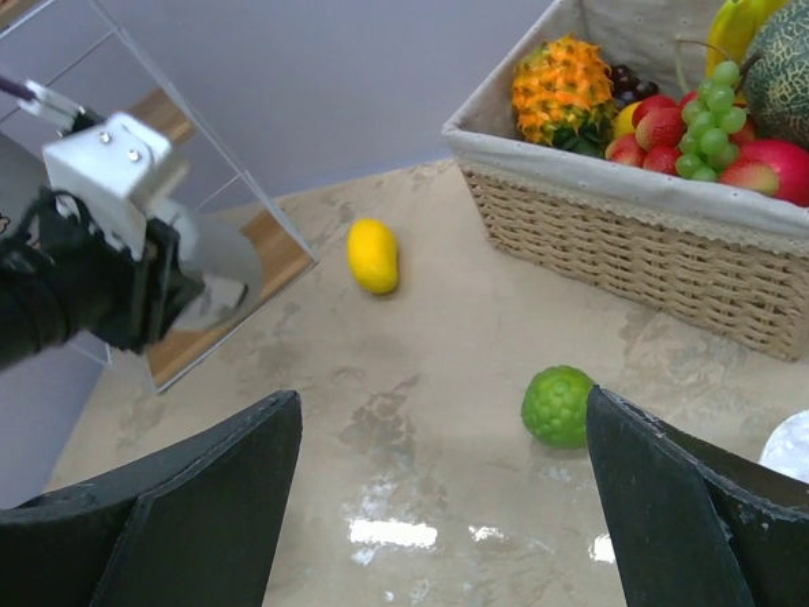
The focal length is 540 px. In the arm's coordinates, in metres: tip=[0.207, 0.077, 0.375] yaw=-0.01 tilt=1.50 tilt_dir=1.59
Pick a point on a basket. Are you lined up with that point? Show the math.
Basket: pixel (742, 265)
Spot straight below the gripper: (619, 603)
Gap right in the image ≈ 0.148 m
Gap up in the image ≈ 0.211 m
Image right, in the arm's axes = (cos(yaw), sin(yaw)) = (cos(-0.01), sin(-0.01)) = (1.000, -0.010)
Image up, in the arm's axes = (-sin(yaw), cos(yaw)) = (0.010, 1.000)
Move = gap right × image right + gap up × image up = 0.148 × (1.000, -0.010) + 0.211 × (0.010, 1.000) = (0.150, 0.210) m
Target = tip + move = (0.207, 0.077) + (0.150, 0.210) = (0.357, 0.287) m
Length of the move = √(0.150² + 0.210²) = 0.258 m
Lined up (within 0.02 m)? 0.258 ≥ 0.02, so no
